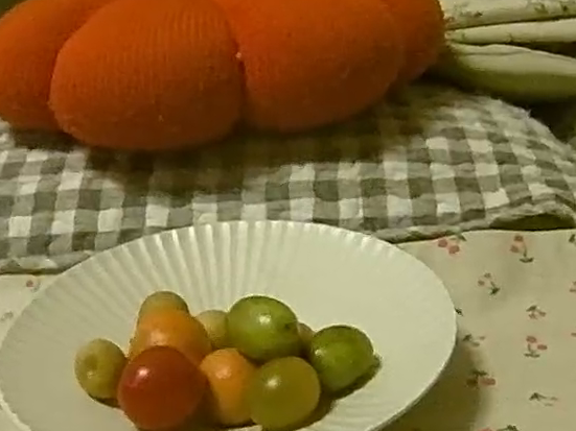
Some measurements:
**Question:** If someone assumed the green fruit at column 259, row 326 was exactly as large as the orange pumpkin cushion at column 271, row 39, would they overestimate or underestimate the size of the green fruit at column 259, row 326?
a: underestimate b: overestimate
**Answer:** b

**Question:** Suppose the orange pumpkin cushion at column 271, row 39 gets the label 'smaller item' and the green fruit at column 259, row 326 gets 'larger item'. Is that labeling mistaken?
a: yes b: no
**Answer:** a

